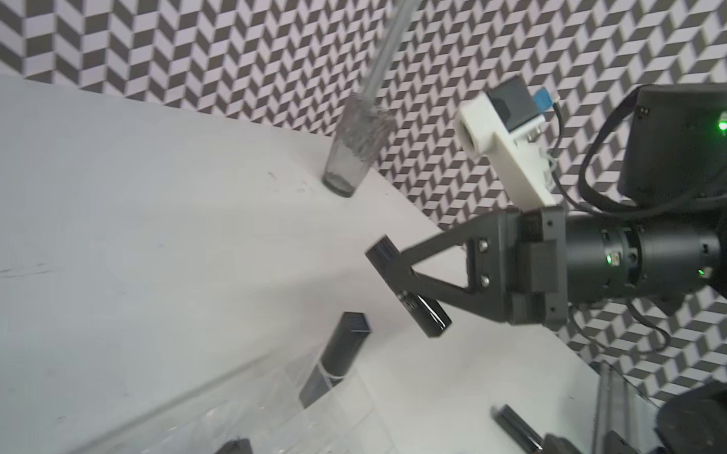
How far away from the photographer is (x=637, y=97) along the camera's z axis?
19.8 cm

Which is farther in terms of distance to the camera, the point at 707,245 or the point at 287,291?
the point at 287,291

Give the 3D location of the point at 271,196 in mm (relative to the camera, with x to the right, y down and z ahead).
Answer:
(-123, -37, 484)

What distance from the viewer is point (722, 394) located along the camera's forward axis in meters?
0.274

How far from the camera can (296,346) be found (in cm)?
30.2

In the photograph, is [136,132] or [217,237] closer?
[217,237]

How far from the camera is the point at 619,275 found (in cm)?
20.6

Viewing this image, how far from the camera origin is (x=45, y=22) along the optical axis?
1.384 ft

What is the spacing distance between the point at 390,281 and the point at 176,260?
20.7 cm

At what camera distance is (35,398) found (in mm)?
194

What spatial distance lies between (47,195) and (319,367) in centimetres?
27.9

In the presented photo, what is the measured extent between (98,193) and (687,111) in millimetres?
450

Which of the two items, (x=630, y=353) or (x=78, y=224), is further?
(x=630, y=353)

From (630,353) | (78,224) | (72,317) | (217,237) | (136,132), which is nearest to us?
(72,317)

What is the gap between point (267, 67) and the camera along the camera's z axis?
0.626m

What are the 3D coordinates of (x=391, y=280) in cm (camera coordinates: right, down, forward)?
(2.0, 3.5, 22.7)

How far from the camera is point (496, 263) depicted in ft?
0.661

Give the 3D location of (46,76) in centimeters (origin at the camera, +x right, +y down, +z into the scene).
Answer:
(-37.8, -16.7, 44.5)

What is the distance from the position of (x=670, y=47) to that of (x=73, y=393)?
0.767m

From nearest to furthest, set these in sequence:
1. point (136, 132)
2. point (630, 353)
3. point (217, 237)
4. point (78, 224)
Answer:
point (78, 224) < point (217, 237) < point (136, 132) < point (630, 353)

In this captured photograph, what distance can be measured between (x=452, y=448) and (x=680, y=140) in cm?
27.5

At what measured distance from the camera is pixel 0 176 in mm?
304

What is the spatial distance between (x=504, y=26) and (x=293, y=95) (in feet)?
1.342
